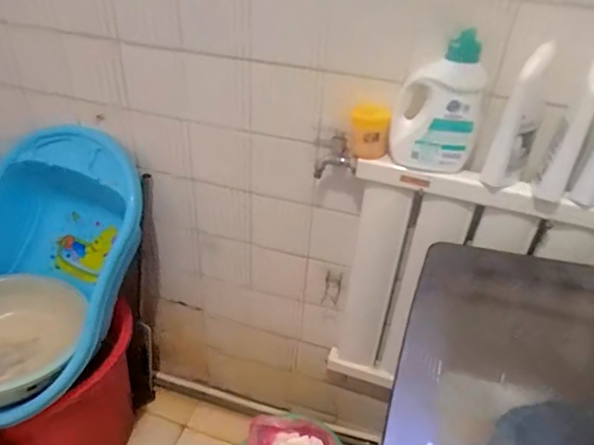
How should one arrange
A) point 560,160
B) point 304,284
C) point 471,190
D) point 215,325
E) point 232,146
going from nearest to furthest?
point 560,160
point 471,190
point 232,146
point 304,284
point 215,325

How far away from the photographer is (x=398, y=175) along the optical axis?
2.860ft

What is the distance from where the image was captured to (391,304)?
1135 millimetres

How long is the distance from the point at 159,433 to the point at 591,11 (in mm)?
1700

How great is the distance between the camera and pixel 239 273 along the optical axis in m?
1.32

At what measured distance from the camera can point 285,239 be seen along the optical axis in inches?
46.17

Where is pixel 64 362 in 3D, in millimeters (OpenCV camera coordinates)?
(-539, 325, 1059)

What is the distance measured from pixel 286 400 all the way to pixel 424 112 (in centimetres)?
113.0

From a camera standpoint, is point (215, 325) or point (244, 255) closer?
point (244, 255)

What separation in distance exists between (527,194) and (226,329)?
3.364 ft

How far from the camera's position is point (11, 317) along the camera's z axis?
130.1 centimetres

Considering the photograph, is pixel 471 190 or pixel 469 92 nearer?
pixel 469 92

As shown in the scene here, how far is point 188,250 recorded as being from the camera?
130.3 centimetres

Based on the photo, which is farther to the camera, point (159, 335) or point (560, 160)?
point (159, 335)

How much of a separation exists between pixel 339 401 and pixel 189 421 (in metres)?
0.53

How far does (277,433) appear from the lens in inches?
48.98

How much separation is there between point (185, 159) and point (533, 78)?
80.2 cm

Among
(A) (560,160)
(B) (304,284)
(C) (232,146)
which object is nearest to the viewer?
(A) (560,160)

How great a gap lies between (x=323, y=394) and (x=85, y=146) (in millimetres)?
1044

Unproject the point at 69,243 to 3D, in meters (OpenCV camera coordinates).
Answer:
(-0.678, 0.063, 1.356)

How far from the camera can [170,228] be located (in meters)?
1.25

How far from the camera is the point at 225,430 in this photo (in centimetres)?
158.2

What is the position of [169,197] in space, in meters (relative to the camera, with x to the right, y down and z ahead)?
(-0.335, -0.066, 1.199)
